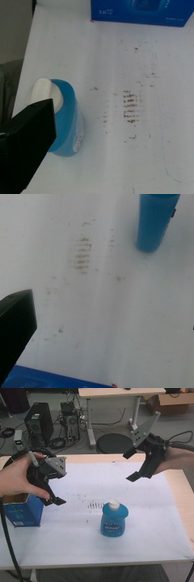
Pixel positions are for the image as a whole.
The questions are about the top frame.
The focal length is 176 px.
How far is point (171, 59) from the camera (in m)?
0.425
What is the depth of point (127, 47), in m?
0.426
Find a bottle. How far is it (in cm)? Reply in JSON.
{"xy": [63, 117], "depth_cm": 19.2}
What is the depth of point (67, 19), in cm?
44.2
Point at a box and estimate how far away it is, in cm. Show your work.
Position in the image: (144, 12)
Endpoints: (91, 13), (192, 13)
Span in pixels = 192 - 91 = 101 px
True span ≈ 24.2 cm
Distance from the camera = focal length × true span / span in pixels = 176 × 24.2 / 101 = 42.2 cm
